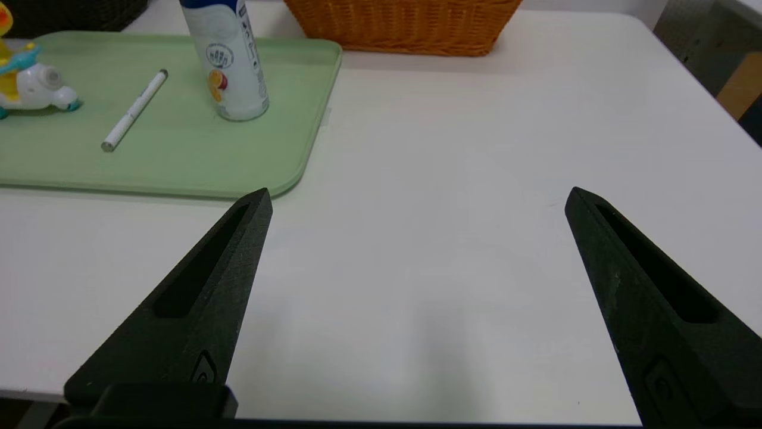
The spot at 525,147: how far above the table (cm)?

Relative to the table, the height of the spot at 525,147 is 0.0 cm.

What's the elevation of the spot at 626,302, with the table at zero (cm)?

The spot at 626,302 is 13.8 cm above the table.

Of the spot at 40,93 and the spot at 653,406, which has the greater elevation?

The one that's higher is the spot at 653,406.

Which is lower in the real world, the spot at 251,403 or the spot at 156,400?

The one that's lower is the spot at 251,403.

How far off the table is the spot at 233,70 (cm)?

Relative to the table, the height of the spot at 233,70 is 5.5 cm.

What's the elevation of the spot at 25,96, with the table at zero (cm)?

The spot at 25,96 is 2.5 cm above the table.

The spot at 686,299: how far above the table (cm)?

Relative to the table, the height of the spot at 686,299 is 14.5 cm.

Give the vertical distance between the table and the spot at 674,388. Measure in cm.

The spot at 674,388 is 14.1 cm above the table.

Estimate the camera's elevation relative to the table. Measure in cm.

The camera is 21.4 cm above the table.

